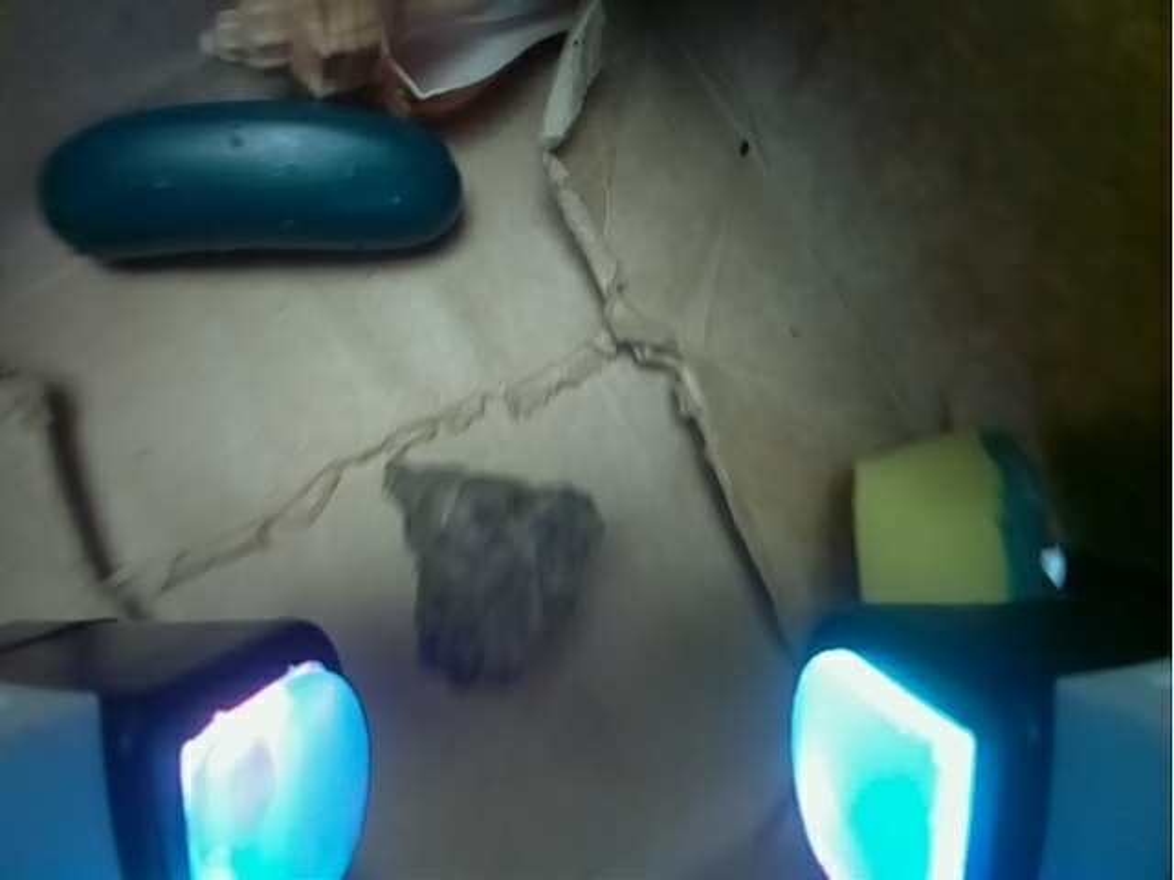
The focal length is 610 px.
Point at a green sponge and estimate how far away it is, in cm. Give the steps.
Location: (951, 512)
Endpoints: (855, 517), (1046, 517)
Span in the image = 1046 - 855 = 191 px
Real span: about 3.0 cm
Distance from the camera = focal length * real span / span in the image = 610 * 3.0 / 191 = 9.6 cm
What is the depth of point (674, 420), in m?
0.126
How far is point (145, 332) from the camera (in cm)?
10.7
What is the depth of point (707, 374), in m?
0.128
